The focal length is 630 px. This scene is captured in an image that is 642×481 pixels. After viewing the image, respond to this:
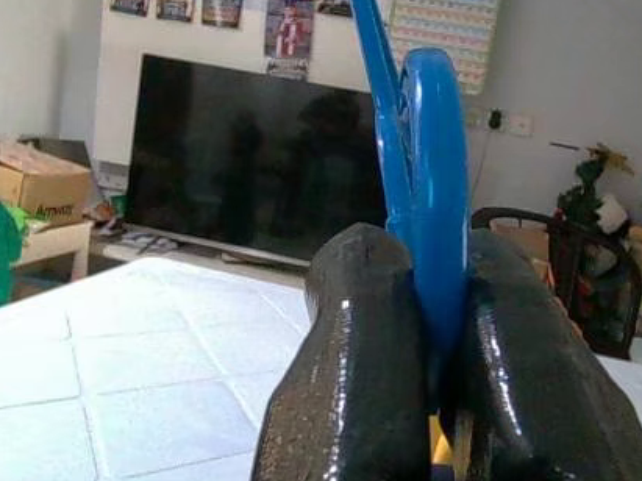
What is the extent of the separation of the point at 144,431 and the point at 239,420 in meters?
0.065

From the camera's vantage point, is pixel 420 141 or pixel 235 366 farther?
pixel 235 366

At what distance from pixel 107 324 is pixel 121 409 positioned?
6.38 inches

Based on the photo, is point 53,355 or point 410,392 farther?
point 53,355

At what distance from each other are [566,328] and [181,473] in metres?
0.351

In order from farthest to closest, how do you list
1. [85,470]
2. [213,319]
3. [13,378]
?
[213,319] → [13,378] → [85,470]

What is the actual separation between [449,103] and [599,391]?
37 mm

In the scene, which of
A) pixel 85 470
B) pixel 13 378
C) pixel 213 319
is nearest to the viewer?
pixel 85 470

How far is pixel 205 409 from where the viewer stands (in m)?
0.459

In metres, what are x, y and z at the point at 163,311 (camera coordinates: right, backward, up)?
(-0.154, -0.641, -0.070)

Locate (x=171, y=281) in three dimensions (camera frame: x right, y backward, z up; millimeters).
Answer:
(-171, -745, -47)

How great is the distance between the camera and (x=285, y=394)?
0.069 meters

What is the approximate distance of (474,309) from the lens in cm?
7.3

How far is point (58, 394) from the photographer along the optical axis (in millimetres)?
452

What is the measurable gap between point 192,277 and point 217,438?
14.37 inches

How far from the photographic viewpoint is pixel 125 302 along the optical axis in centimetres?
65.3

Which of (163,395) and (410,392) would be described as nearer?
(410,392)

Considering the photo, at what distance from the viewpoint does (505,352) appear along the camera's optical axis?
0.217 ft

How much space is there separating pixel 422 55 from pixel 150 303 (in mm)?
607

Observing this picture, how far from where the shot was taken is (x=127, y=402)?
1.486ft

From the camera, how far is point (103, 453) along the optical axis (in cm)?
38.9

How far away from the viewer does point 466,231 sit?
7.7 cm

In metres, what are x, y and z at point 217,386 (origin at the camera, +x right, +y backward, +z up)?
(-0.078, -0.497, -0.112)
